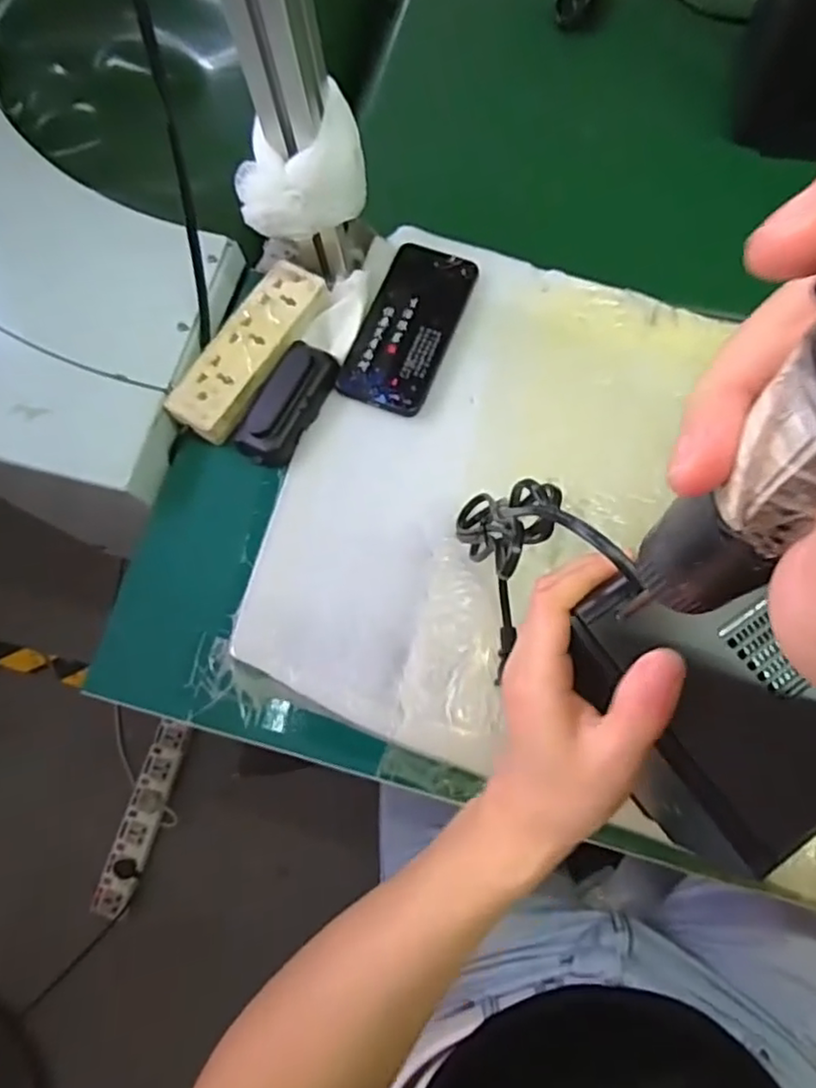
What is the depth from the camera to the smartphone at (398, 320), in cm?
56.0
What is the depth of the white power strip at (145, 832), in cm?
121.3
